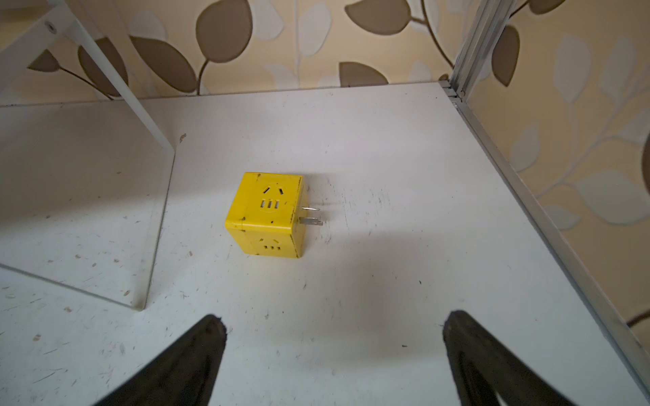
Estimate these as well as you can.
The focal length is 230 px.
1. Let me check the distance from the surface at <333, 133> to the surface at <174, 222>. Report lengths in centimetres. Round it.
About 23 centimetres.
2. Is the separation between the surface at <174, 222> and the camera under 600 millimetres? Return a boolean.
True
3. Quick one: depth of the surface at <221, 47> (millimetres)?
About 380 millimetres.
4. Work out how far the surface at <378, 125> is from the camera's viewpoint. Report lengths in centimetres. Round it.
About 35 centimetres.
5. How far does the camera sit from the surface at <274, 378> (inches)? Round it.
About 7 inches.
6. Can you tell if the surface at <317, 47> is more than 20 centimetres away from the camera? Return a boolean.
True
